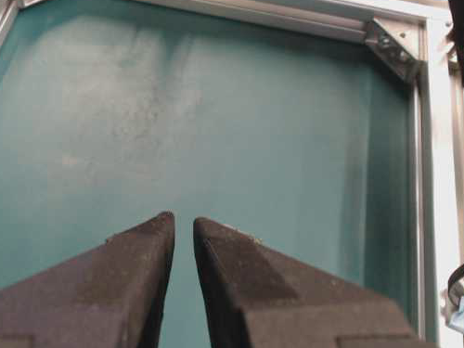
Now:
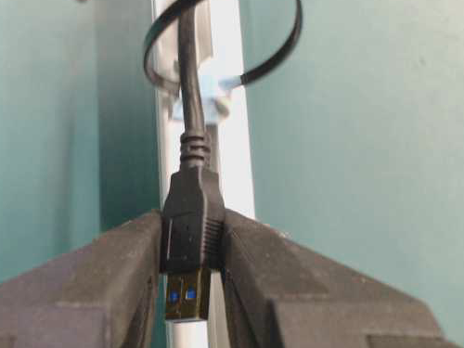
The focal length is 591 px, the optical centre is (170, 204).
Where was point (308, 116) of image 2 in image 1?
out of view
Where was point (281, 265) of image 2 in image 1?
on the gripper
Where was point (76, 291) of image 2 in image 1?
on the gripper
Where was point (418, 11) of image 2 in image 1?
out of view
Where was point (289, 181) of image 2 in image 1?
out of view
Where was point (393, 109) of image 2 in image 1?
out of view
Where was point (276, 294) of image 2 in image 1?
on the gripper
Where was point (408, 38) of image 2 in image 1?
out of view
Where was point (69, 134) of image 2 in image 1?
hidden
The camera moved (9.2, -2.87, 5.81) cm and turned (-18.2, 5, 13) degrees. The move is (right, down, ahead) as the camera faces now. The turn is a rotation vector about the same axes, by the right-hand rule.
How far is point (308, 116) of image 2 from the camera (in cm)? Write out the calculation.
Match in image 1: out of view, so can't triangulate
Depth: about 22.6 cm
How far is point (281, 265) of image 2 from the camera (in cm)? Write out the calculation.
Match in image 1: it moves with the camera, so can't triangulate
Depth: about 9.9 cm
